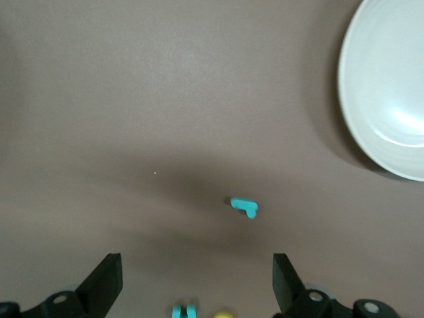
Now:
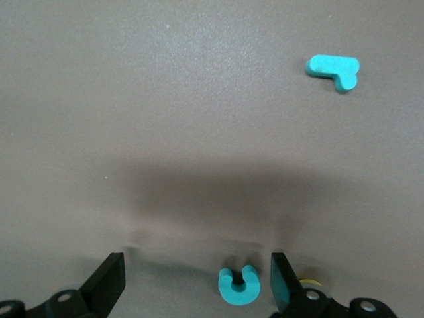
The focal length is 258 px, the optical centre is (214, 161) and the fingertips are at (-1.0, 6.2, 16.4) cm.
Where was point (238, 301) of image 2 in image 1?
out of view
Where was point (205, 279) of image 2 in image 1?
[164, 310]
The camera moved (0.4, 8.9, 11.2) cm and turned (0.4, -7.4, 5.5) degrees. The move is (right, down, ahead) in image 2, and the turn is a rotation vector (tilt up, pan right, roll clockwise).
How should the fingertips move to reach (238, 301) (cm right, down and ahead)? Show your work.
Match in image 1: out of view, so can't triangulate
Depth by eye ~ 15.2 cm
Right of the camera = (x - centre x) * depth / focal length = (238 - 214) * 15.2 / 258 = 1.4 cm
Down from the camera = (y - centre y) * depth / focal length = (301 - 161) * 15.2 / 258 = 8.2 cm
Offset = (right, down, depth) - fingertips = (1.4, 8.2, 15.2) - (-1.0, 6.2, 16.4) = (2.4, 2.0, -1.2) cm
If I closed now, would that point be between the fingertips? no
